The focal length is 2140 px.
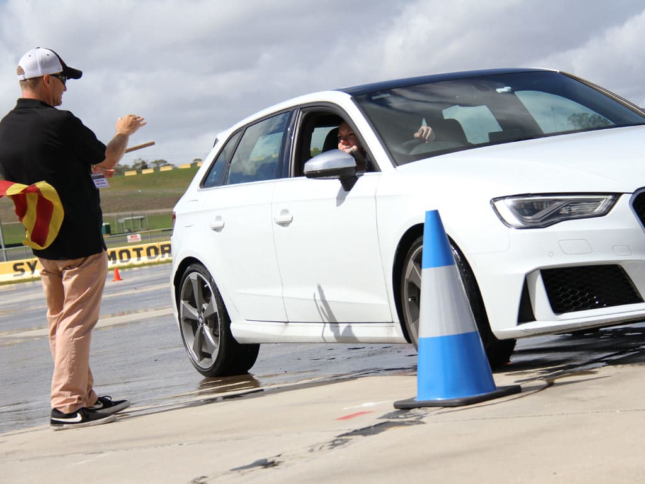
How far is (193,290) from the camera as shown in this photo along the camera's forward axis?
49.8 ft

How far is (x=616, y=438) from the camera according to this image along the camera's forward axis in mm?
6871

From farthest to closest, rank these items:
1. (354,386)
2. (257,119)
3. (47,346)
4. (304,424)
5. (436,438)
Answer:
(47,346) > (257,119) > (354,386) > (304,424) > (436,438)

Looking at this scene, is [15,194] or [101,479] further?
[15,194]

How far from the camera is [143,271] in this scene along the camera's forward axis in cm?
6625

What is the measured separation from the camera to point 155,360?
18.4 metres

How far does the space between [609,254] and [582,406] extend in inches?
65.1

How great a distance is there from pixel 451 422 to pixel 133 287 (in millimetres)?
38448

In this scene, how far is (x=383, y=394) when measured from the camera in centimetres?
1045

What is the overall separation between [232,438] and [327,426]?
0.44m

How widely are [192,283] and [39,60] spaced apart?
11.1ft

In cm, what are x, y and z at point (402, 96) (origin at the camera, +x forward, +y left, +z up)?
(1275, -47, 87)

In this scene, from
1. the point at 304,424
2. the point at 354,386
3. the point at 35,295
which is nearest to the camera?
the point at 304,424

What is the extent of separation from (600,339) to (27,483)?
6075 millimetres

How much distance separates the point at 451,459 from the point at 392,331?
4.71 m

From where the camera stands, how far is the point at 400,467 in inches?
270

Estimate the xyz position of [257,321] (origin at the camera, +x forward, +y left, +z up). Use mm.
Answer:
(13844, 418, -511)

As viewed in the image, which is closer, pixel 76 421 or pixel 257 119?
pixel 76 421

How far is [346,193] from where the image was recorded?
39.2 ft

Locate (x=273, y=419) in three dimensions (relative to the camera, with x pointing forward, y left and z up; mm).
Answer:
(9937, 230, -823)

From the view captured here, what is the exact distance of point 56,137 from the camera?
38.9 feet

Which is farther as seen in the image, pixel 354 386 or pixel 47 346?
pixel 47 346

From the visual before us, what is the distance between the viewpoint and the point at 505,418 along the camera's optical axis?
8.02 meters
